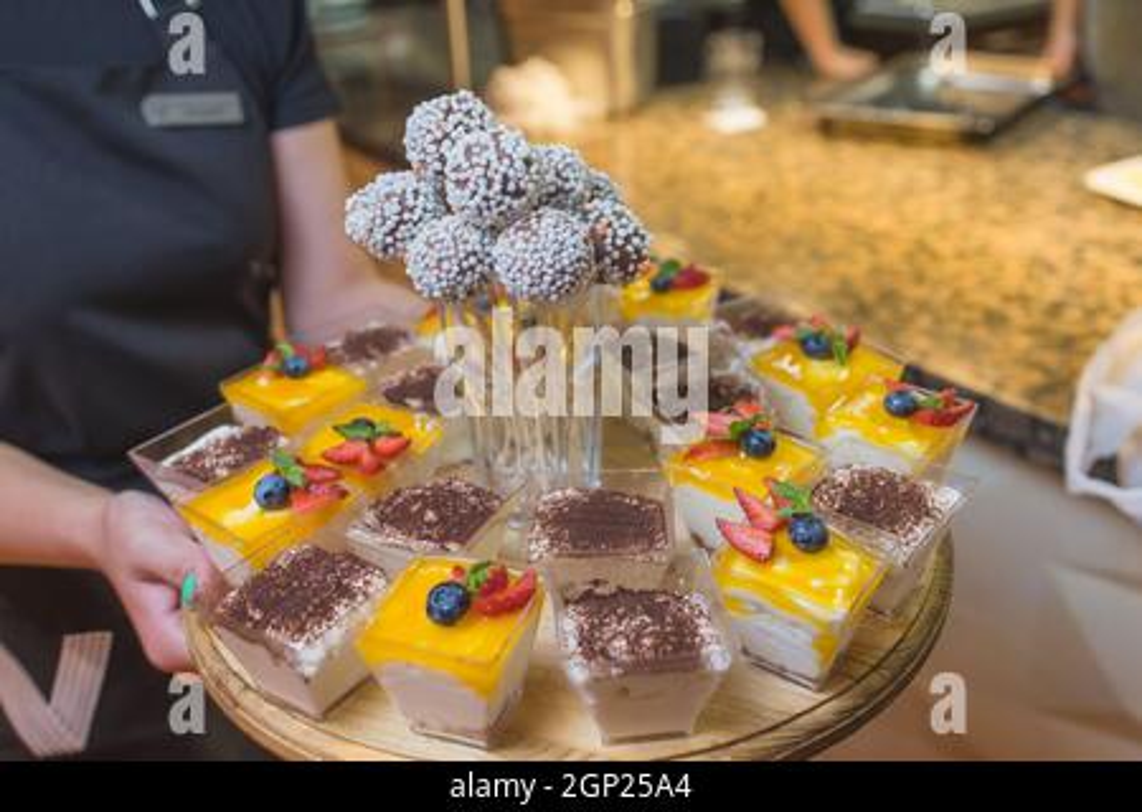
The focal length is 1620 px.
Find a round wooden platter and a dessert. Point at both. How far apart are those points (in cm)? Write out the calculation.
Round wooden platter: at (569, 724), depth ≈ 62.6 cm
Dessert: at (793, 584), depth ≈ 62.4 cm
Gap across the image ≈ 10.2 cm
Depth gap = 62.6 − 62.4 = 0.2 cm
Distance = √(gap across the image² + depth gap²) = √(10.2² + 0.2²) = 10.2 cm
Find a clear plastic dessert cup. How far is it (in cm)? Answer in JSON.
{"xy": [645, 650], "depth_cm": 60.8}
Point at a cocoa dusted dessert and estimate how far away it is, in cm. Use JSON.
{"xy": [303, 625], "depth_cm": 63.3}
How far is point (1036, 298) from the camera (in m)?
0.900
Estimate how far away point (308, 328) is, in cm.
88.8
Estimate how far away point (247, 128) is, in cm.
80.6
